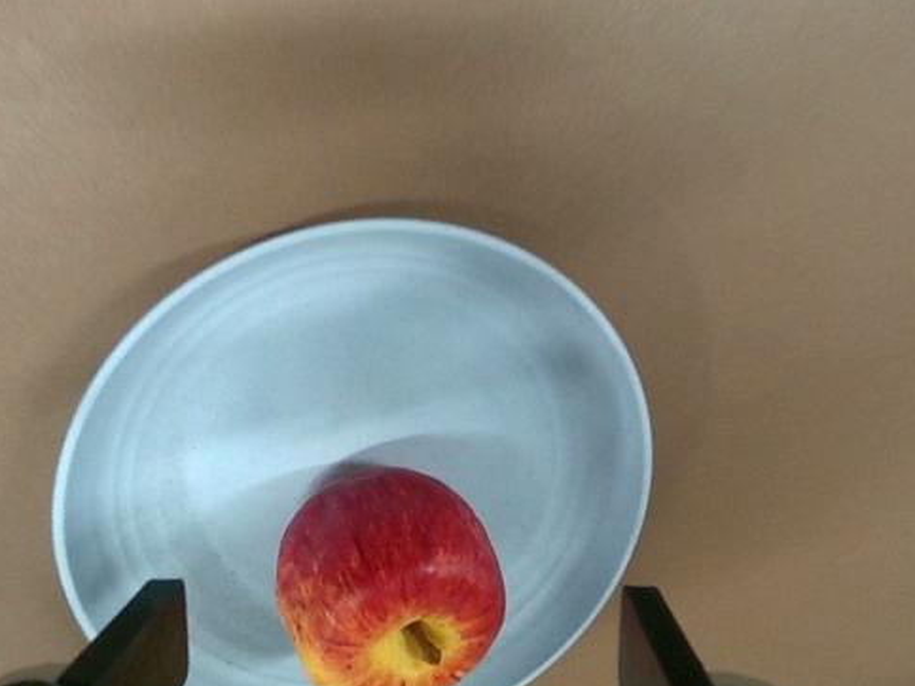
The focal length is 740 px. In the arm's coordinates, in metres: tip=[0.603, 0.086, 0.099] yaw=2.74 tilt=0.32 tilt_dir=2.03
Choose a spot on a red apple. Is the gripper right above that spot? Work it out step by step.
Red apple: pixel (391, 586)
Where the gripper would land: (363, 492)
Error right in the picture ~ 0.004 m
Error up in the picture ~ -0.017 m
Picture right, in the arm's axes = (cos(yaw), sin(yaw)) = (cos(2.74), sin(2.74)) = (-0.920, 0.391)
Picture up, in the arm's axes = (-sin(yaw), cos(yaw)) = (-0.391, -0.920)
Move = error right * picture right + error up * picture up = 0.004 * (-0.920, 0.391) + (-0.017) * (-0.391, -0.920) = (0.003, 0.017) m
New position = tip + move = (0.603, 0.086) + (0.003, 0.017) = (0.606, 0.103) m
Distance to move = sqrt(0.003**2 + 0.017**2) = 0.017 m
Lined up (within 0.02 m)? 0.017 < 0.02, so yes
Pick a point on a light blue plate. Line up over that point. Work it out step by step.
Light blue plate: pixel (351, 343)
Where the gripper would land: (363, 492)
Error right in the picture ~ 0.003 m
Error up in the picture ~ 0.039 m
Picture right, in the arm's axes = (cos(yaw), sin(yaw)) = (cos(2.74), sin(2.74)) = (-0.920, 0.391)
Picture up, in the arm's axes = (-sin(yaw), cos(yaw)) = (-0.391, -0.920)
Move = error right * picture right + error up * picture up = 0.003 * (-0.920, 0.391) + 0.039 * (-0.391, -0.920) = (-0.018, -0.035) m
New position = tip + move = (0.603, 0.086) + (-0.018, -0.035) = (0.585, 0.051) m
Distance to move = sqrt((-0.018)**2 + (-0.035)**2) = 0.039 m
Lined up before the move (within 0.02 m)? 0.039 >= 0.02, so no
